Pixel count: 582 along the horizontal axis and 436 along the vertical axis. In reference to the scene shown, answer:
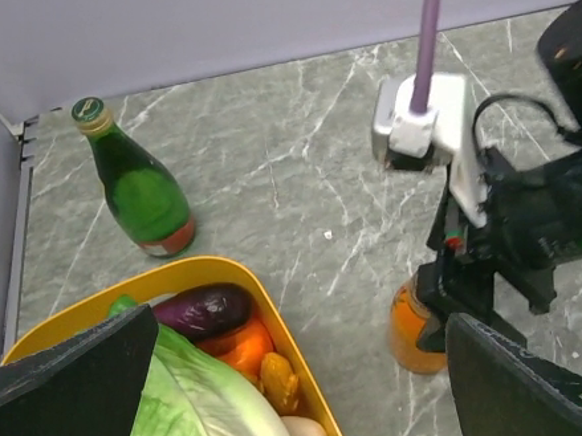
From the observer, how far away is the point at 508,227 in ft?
0.899

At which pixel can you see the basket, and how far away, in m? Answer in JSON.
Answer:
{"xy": [334, 428], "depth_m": 0.324}

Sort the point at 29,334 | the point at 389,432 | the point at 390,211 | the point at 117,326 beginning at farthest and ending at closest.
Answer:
the point at 390,211
the point at 389,432
the point at 29,334
the point at 117,326

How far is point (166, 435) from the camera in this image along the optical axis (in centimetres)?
29.8

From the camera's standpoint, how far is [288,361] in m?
0.395

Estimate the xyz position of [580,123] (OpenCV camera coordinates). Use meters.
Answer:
(0.129, -0.042, 0.228)

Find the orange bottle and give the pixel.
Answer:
(416, 326)

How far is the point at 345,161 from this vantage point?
59.2 centimetres

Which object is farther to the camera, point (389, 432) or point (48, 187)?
point (48, 187)

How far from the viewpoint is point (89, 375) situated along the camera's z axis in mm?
108

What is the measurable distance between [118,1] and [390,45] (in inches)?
13.10

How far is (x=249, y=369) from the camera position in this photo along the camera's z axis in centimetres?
41.1

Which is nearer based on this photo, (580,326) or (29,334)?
(29,334)

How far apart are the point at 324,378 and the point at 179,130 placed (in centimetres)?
35.5

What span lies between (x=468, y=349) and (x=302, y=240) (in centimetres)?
42.3

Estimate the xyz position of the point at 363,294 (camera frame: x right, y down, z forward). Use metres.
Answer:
(0.071, 0.075, 0.498)

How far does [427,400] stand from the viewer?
43.5 cm

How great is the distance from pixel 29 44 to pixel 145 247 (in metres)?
0.295

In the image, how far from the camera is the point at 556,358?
440 millimetres
